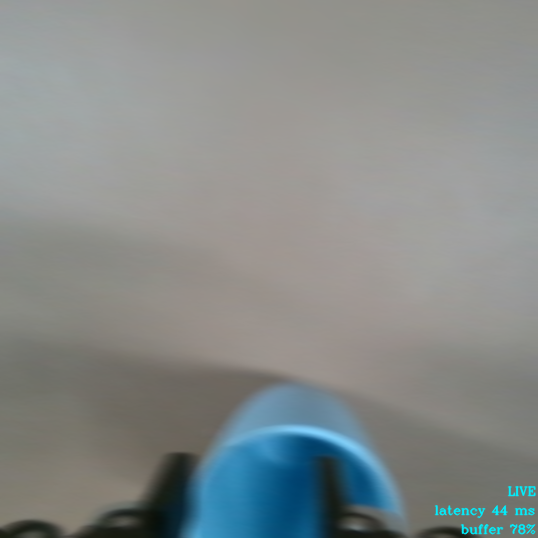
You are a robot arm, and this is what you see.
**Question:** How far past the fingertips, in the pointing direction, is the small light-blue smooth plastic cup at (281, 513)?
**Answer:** 7.6 cm

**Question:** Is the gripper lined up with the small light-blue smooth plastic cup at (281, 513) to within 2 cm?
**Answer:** No

